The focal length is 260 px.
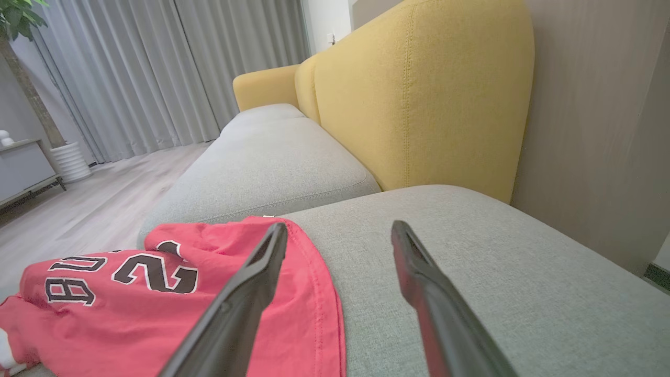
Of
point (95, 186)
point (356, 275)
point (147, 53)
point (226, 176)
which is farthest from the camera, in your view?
point (147, 53)

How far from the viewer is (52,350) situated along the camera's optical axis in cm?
19.4

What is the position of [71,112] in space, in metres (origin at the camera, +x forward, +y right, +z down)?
(2.899, -3.115, -1.137)

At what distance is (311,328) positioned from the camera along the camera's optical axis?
19.9 cm

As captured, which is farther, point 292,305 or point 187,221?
point 187,221

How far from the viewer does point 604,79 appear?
0.406m

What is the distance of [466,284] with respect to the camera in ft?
0.753

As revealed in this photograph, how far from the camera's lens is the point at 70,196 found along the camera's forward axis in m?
2.110

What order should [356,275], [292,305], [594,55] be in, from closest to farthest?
[292,305], [356,275], [594,55]

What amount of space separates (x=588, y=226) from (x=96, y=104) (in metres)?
4.309

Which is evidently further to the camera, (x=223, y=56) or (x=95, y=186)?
(x=223, y=56)

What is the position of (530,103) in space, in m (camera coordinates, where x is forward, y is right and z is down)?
(0.532, 0.414, -0.224)

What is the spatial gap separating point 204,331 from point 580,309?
26.7 cm

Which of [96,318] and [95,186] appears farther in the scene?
[95,186]

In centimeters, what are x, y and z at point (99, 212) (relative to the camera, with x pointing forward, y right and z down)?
(162.7, -152.8, 2.5)

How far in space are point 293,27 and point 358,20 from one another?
205.9 centimetres

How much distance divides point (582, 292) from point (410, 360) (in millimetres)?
164

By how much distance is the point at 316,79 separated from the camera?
4.472ft

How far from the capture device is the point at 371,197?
0.434 metres

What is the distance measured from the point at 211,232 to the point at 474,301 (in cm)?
28.8

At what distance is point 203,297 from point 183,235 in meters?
0.092

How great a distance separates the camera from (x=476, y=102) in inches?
19.22

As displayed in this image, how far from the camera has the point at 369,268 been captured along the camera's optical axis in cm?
25.9
